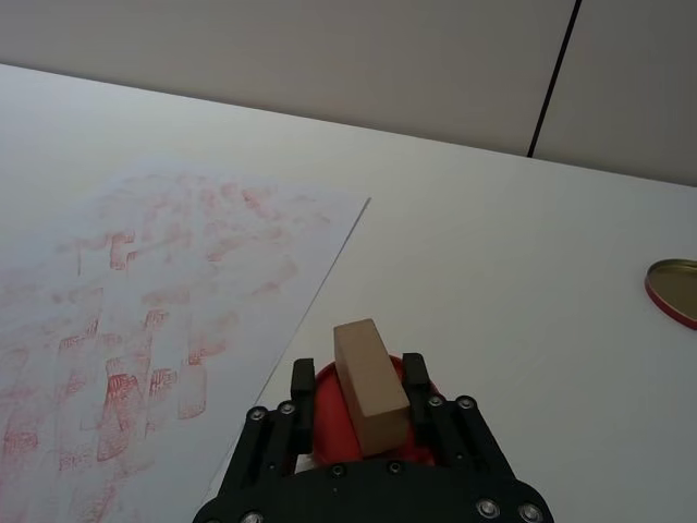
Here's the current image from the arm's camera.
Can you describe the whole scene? The view looks over a white tabletop with a pale wall or panel behind it. A sheet of paper with many smudged red prints lies on the left, and part of a round lid with a red rim and gold inside is at the right edge. At the bottom, a black gripper is around a tan block with something round and red beneath it.
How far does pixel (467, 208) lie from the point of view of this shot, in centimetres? 32 cm
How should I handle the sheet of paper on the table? Lift it gently by a clean edge so you don't smear the red marks or crease it.
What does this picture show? A black gripper is at a tan block above something round and red, on a white table next to a sheet of paper covered in red marks.
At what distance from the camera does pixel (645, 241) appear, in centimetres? 30 cm
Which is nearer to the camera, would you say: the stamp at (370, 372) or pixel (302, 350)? the stamp at (370, 372)
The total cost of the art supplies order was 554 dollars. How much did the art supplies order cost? The art supplies order cost 554 dollars.
